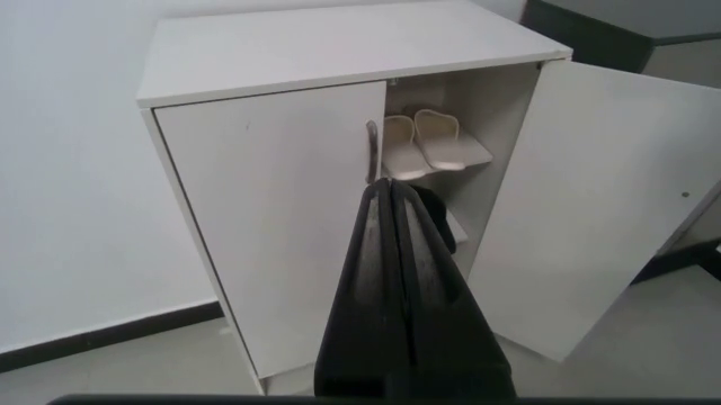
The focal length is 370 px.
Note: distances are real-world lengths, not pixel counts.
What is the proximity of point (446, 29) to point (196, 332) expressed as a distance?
1.007m

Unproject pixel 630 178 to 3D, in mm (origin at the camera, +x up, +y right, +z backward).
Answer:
(44, 419, -570)

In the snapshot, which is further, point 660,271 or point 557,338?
point 660,271

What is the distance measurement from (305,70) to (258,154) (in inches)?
4.53

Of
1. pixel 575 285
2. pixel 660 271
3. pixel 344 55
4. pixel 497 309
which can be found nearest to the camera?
pixel 344 55

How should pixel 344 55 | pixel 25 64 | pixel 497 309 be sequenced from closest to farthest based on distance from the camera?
1. pixel 344 55
2. pixel 25 64
3. pixel 497 309

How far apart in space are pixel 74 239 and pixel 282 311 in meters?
0.503

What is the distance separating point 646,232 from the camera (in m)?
0.609

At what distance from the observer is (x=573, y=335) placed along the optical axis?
817 mm

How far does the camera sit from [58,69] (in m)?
0.598

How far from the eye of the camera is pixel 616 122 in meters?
0.529

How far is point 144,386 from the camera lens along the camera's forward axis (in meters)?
0.959

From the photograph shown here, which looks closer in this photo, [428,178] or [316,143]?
[316,143]

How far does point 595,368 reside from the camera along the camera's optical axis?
1.084m

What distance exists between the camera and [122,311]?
3.216 ft

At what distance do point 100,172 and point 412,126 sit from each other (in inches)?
24.25

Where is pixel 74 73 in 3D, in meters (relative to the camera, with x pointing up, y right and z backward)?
(0.220, -0.468, -0.608)

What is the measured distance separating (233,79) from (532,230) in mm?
586

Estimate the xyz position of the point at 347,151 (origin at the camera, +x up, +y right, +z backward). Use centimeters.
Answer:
(7.4, -1.6, -49.7)

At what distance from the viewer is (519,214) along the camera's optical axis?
2.294 ft

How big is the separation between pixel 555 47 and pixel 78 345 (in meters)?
1.282

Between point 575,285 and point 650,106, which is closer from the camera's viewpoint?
point 650,106

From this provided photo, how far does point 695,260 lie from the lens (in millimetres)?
1374
